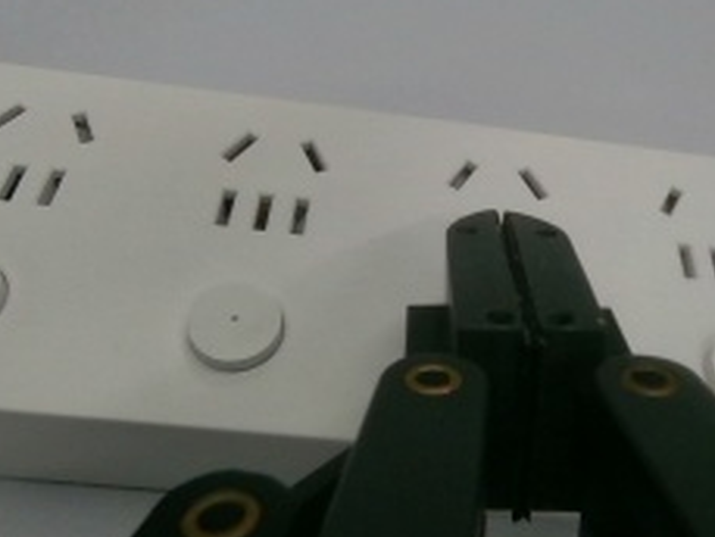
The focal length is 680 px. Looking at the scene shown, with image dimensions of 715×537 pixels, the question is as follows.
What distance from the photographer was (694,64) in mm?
199

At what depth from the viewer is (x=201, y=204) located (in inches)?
4.72

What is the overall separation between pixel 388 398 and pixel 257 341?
0.04 meters

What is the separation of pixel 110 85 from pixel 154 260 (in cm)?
4.2

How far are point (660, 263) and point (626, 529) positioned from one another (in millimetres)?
67

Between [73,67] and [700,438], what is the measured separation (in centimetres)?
17.2

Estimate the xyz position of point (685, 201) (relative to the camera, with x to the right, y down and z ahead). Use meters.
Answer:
(0.065, -0.013, 0.128)

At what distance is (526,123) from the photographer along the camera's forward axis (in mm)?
179

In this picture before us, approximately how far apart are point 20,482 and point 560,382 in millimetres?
96

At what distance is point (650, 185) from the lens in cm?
12.9

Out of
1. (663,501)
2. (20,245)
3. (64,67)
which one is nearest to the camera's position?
(663,501)

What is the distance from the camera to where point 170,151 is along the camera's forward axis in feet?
0.41

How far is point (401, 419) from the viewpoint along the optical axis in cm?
6.6

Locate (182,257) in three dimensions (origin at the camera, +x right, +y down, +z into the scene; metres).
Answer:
(-0.028, -0.002, 0.114)

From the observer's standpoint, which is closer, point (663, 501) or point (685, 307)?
point (663, 501)

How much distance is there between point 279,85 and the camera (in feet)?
0.59

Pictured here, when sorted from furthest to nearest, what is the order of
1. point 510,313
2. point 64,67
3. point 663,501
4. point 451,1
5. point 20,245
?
point 451,1, point 64,67, point 20,245, point 510,313, point 663,501

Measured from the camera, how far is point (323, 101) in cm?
17.9

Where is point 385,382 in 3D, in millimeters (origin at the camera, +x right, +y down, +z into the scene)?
(3, 12, 73)

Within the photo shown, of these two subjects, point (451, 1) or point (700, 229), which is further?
point (451, 1)

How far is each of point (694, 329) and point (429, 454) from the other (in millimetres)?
73

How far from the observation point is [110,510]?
4.79 inches
